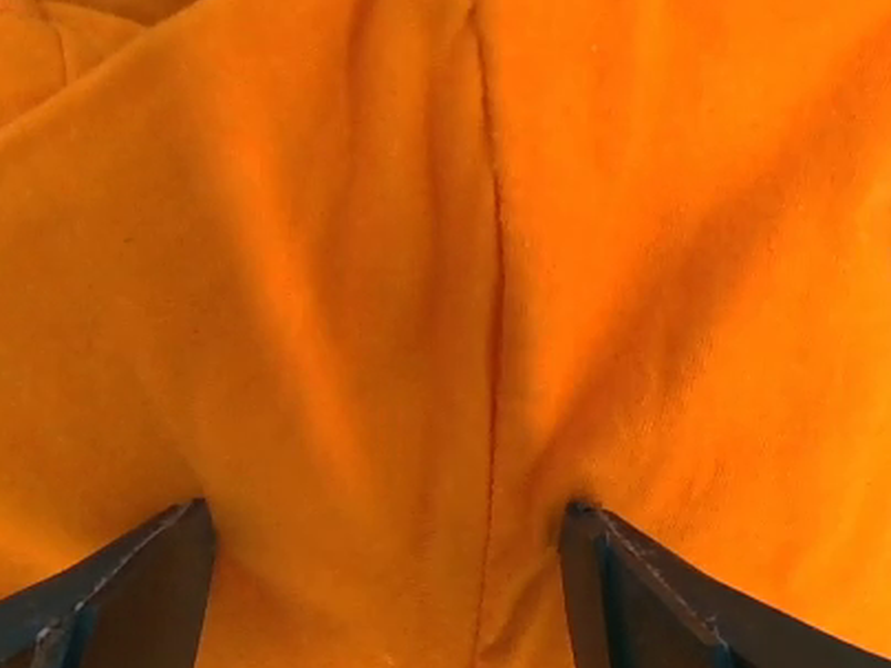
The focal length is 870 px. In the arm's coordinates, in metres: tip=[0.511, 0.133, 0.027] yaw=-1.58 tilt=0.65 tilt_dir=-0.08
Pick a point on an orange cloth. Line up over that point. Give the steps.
Orange cloth: pixel (424, 225)
Going straight down, the gripper lands at: (384, 526)
Offset right in the image ≈ 0.006 m
Offset up in the image ≈ 0.050 m
Image right, in the arm's axes = (cos(yaw), sin(yaw)) = (cos(-1.58), sin(-1.58)) = (-0.009, -1.000)
Image up, in the arm's axes = (-sin(yaw), cos(yaw)) = (1.000, -0.009)
Move = offset right × image right + offset up × image up = 0.006 × (-0.009, -1.000) + 0.050 × (1.000, -0.009) = (0.050, -0.006) m
Target = tip + move = (0.511, 0.133) + (0.050, -0.006) = (0.561, 0.127) m
Distance to move = √(0.050² + (-0.006)²) = 0.050 m
Already lined up (within 0.02 m)? 0.050 ≥ 0.02, so no
